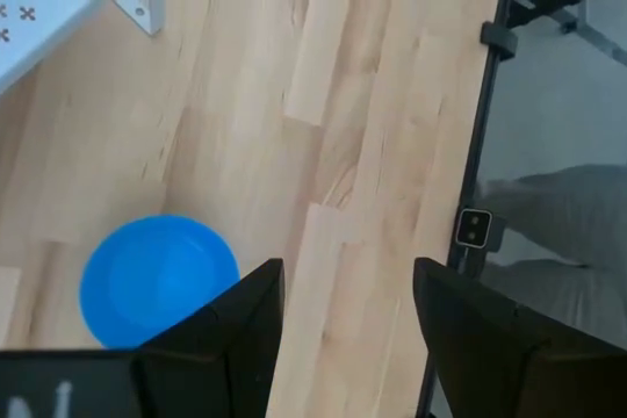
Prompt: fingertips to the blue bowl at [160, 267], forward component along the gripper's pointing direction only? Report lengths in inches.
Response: 8.0in

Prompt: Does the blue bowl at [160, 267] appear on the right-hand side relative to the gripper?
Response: no

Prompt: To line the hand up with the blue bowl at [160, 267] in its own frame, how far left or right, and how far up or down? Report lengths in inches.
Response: left 6.0in, then down 4.2in

